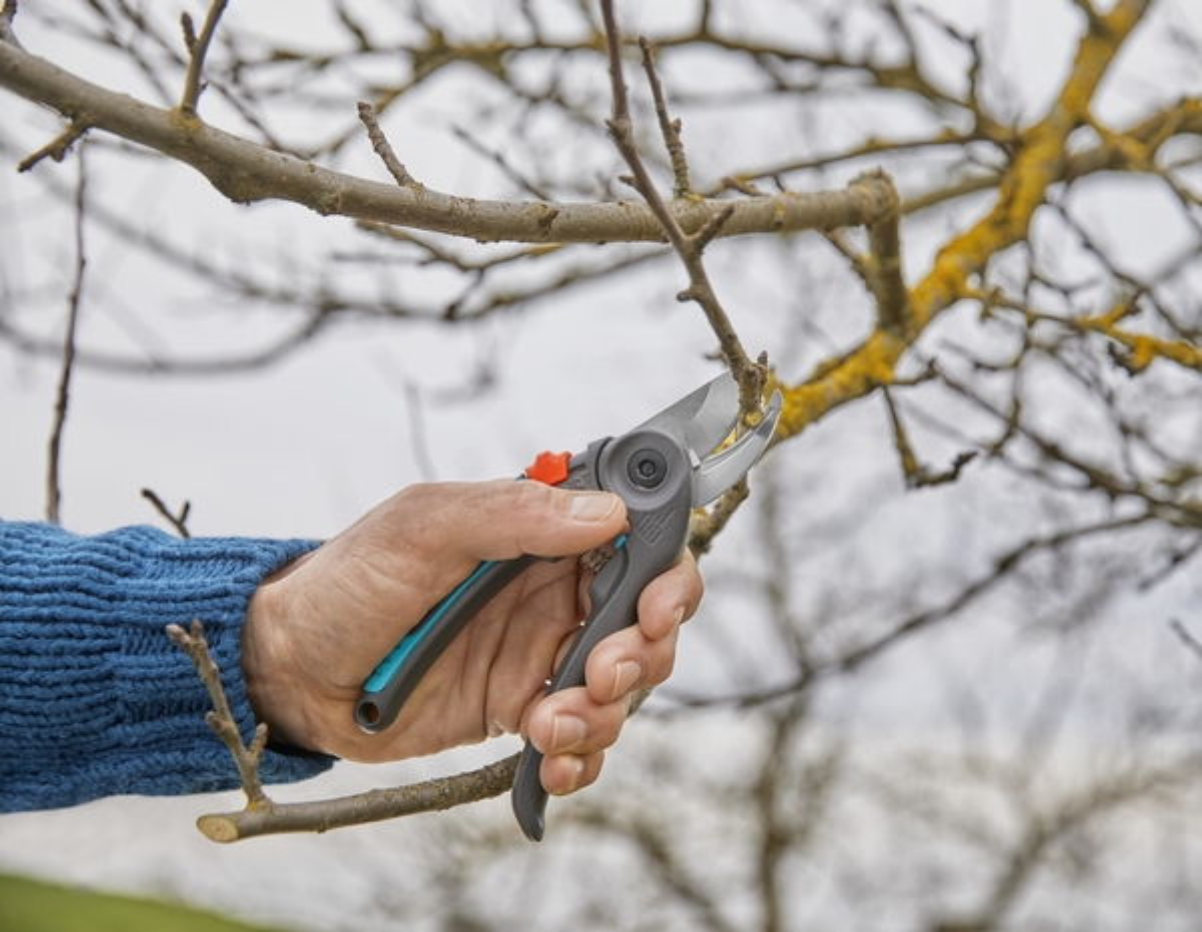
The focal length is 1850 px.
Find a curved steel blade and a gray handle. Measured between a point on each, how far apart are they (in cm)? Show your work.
Curved steel blade: pixel (736, 457), depth ≈ 67.4 cm
Gray handle: pixel (618, 576), depth ≈ 69.4 cm
Difference in the image plane ≈ 6.2 cm
Depth difference = 69.4 - 67.4 = 2.0 cm
Distance = sqrt(difference in the image plane^2 + depth difference^2) = sqrt(6.2^2 + 2.0^2) = 6.5 cm
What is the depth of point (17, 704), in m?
0.746
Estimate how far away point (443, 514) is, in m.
0.694
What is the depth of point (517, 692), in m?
0.765
